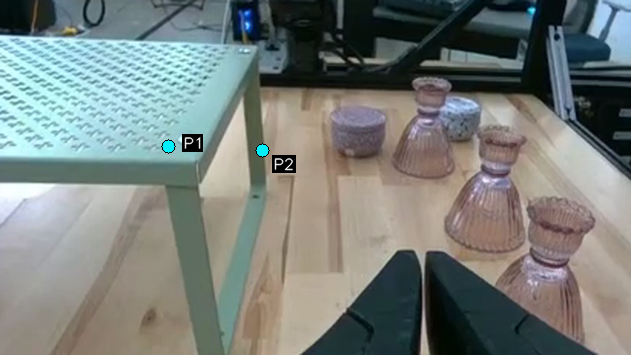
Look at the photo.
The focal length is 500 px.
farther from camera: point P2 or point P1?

point P2

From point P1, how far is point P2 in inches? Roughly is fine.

8

